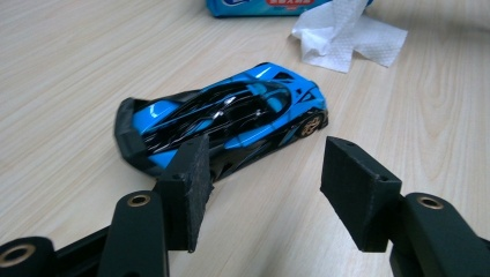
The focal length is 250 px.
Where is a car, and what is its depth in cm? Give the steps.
Pixel: (260, 110)
Opposite edges: (121, 152), (325, 99)
Span in pixels = √((325 − 121)² + (152 − 99)²) = 211 px
True span ≈ 14.1 cm
Distance = focal length × true span ÷ span in pixels = 250 × 14.1 ÷ 211 = 16.7 cm
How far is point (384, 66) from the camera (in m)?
0.247
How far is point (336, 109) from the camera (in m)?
0.208
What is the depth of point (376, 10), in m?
0.321
